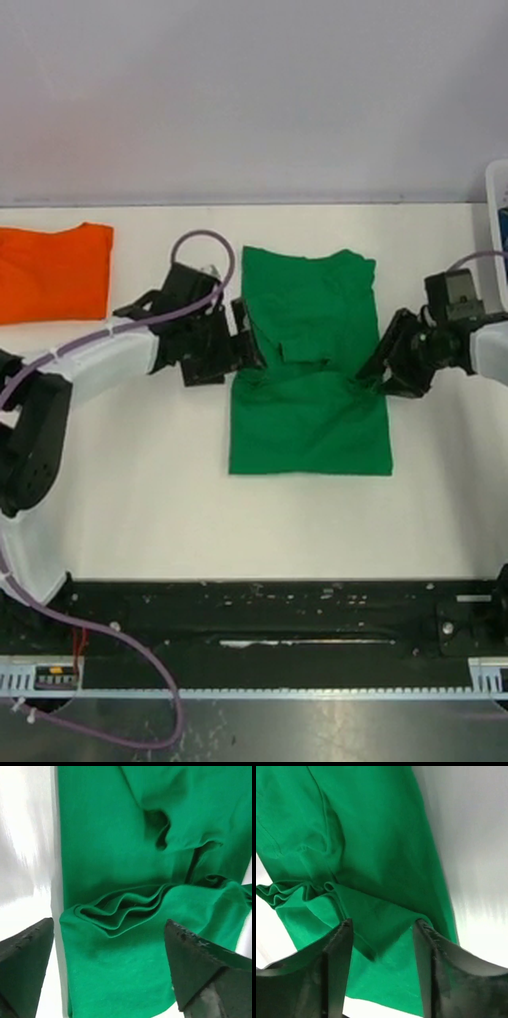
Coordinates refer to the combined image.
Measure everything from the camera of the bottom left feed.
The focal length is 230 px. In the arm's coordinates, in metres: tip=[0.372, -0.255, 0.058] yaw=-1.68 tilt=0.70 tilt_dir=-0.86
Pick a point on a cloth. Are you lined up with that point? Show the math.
Cloth: at (107, 926)
Going straight down, the gripper lands at: (86, 904)
Offset right in the picture ~ 0.013 m
Offset up in the picture ~ -0.018 m
Picture right, in the arm's axes = (cos(yaw), sin(yaw)) = (cos(-1.68), sin(-1.68)) = (-0.109, -0.994)
Picture up, in the arm's axes = (-sin(yaw), cos(yaw)) = (0.994, -0.109)
Move = offset right * picture right + offset up * picture up = 0.013 * (-0.109, -0.994) + (-0.018) * (0.994, -0.109) = (-0.019, -0.011) m
Goal = tip + move = (0.372, -0.255) + (-0.019, -0.011) = (0.353, -0.266) m
Distance to move = sqrt((-0.019)**2 + (-0.011)**2) = 0.022 m
Lined up (within 0.02 m)? 0.022 >= 0.02, so no
